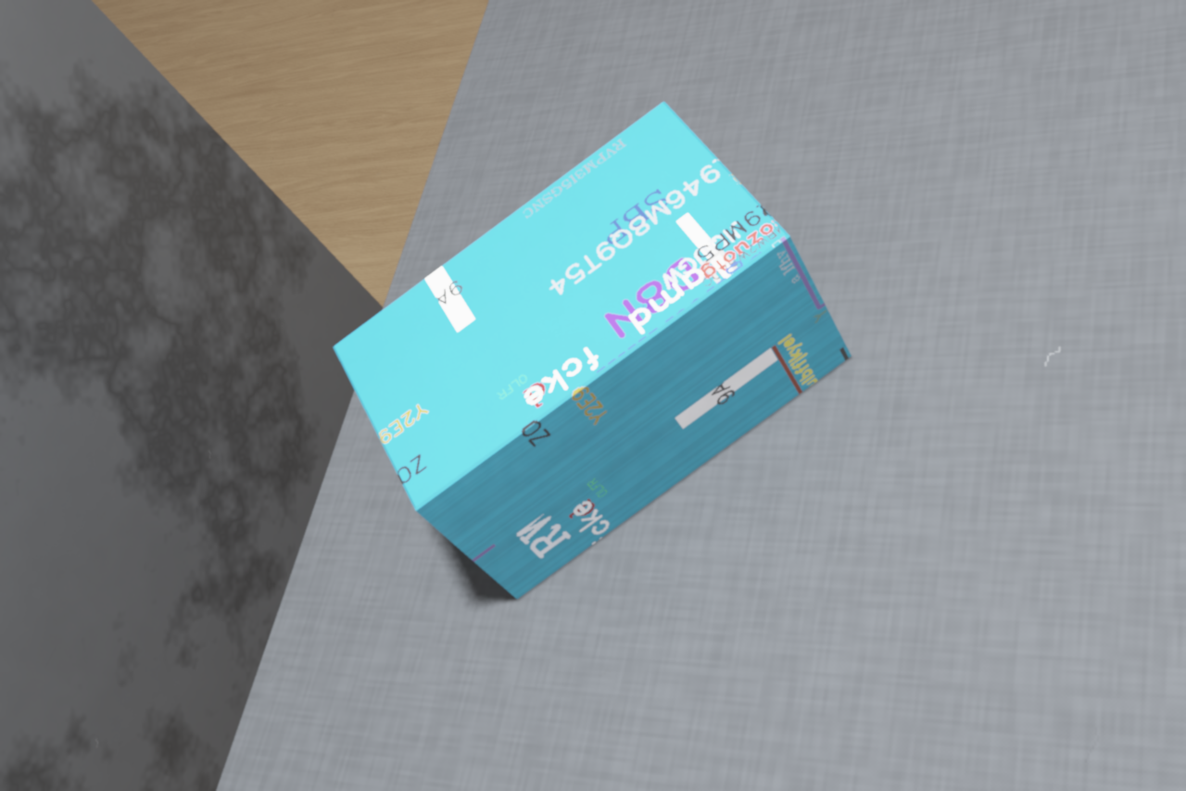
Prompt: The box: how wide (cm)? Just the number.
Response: 13.3

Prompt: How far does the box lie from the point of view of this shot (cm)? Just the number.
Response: 40.8

